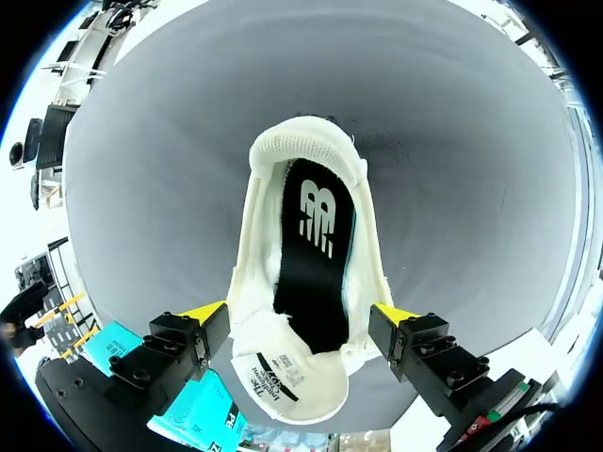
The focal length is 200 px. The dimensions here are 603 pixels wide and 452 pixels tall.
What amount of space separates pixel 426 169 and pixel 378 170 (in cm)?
5.3

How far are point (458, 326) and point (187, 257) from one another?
15.44 inches

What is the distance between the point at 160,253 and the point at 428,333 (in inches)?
12.05

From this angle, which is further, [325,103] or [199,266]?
[199,266]

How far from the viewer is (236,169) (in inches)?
7.47

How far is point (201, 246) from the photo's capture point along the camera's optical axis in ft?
0.71

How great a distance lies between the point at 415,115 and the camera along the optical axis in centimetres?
15.0

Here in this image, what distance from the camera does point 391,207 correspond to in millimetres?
177

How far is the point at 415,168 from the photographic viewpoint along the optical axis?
6.46 inches

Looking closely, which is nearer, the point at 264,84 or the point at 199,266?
the point at 264,84

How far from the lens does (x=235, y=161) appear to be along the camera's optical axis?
188 mm

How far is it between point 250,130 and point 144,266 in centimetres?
26.8

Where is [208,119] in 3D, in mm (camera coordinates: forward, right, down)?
(180, -102, -125)

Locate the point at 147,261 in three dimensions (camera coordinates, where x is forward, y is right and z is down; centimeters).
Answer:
(24.4, -24.0, 4.8)

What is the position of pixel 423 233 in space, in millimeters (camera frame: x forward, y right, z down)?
(178, 128, 2)

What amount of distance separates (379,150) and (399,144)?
2.2 centimetres

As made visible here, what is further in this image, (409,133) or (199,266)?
(199,266)

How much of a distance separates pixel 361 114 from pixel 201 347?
8.36 inches

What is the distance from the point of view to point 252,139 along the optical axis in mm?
180

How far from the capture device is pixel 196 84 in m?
0.17

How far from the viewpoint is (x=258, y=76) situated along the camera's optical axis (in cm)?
16.2
